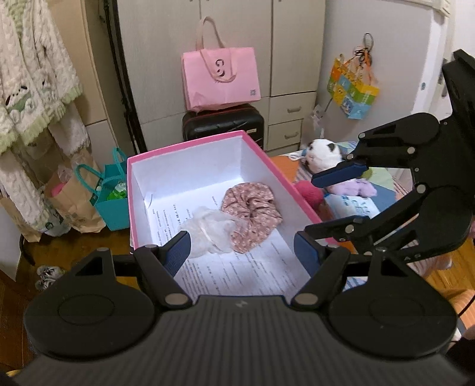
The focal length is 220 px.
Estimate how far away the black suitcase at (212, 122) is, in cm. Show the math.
Actual size ≈ 37.5 cm
Edge pixels: (182, 119), (263, 127)
Size in the image = √((263 − 182)² + (127 − 119)²) = 81 px
Distance from the camera = focal length × actual size ÷ size in the image = 220 × 37.5 ÷ 81 = 101.9 cm
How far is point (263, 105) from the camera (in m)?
1.181
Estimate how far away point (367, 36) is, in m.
0.741
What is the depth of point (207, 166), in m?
0.409
